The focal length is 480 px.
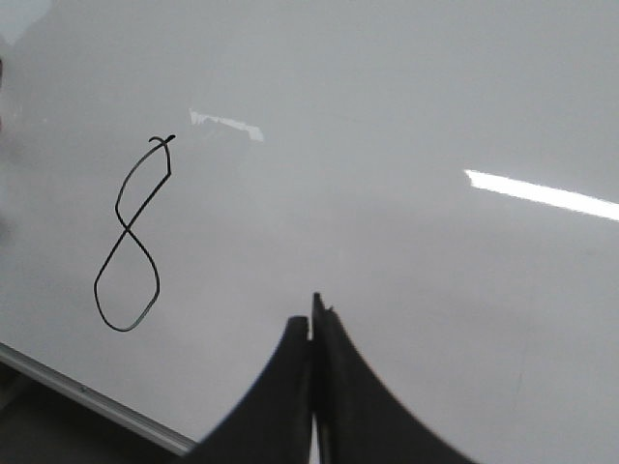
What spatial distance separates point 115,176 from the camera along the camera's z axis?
444 mm

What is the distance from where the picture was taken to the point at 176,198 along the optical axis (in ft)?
1.378

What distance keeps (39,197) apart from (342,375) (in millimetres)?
483

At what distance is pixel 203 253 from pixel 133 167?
0.349ft

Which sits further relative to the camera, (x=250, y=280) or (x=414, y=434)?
(x=250, y=280)

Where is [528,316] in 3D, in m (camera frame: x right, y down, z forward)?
(0.146, 0.063, 0.316)

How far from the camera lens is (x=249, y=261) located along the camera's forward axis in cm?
39.4

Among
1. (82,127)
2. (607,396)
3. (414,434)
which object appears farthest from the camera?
(82,127)

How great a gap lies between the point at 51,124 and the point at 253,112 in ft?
0.728

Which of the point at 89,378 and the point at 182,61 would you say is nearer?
the point at 182,61

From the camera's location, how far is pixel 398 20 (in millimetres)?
345

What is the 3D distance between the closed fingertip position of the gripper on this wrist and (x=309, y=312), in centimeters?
25.9

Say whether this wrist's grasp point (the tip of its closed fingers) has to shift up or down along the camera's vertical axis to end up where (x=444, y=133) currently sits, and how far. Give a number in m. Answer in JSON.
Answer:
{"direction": "up", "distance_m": 0.093}

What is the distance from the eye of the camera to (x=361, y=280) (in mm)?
357

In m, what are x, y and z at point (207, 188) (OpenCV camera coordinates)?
(-0.085, -0.028, 0.408)

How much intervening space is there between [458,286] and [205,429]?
0.817ft

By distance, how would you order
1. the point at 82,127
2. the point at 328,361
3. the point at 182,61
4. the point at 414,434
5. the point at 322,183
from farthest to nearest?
the point at 82,127
the point at 182,61
the point at 322,183
the point at 328,361
the point at 414,434

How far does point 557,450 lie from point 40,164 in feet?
1.644

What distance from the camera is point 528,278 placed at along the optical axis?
0.316 m

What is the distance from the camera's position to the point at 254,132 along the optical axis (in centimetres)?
39.0

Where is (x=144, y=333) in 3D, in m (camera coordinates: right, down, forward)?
(-0.147, 0.102, 0.436)

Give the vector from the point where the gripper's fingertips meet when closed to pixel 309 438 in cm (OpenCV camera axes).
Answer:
(-0.3, 0.3, -3.9)

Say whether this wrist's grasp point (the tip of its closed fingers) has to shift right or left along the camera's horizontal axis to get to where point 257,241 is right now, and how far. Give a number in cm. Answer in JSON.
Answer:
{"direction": "left", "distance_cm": 4.3}

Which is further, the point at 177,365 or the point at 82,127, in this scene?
the point at 82,127

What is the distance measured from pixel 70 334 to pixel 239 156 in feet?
0.828

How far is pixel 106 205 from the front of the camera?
1.471 ft

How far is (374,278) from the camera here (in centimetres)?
35.4
